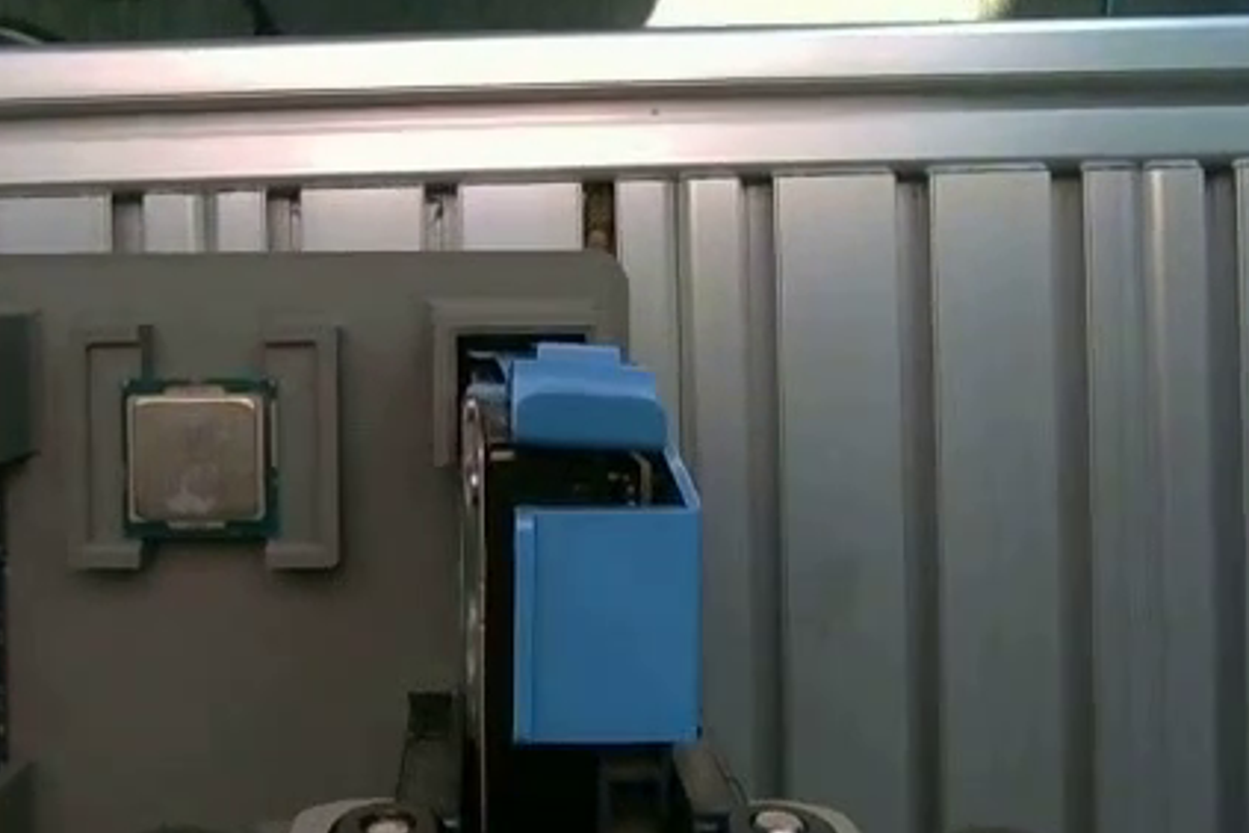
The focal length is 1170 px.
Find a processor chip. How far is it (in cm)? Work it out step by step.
Position in the image: (199, 438)
Endpoints: (196, 384), (201, 531)
Apparent size = √((201 − 196)² + (531 − 384)²) = 147 px
Physical size ≈ 3.5 cm
Depth = focal length × physical size / apparent size = 1170 × 3.5 / 147 = 27.9 cm
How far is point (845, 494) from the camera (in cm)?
29.9
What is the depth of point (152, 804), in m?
0.291
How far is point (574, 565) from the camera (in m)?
0.117
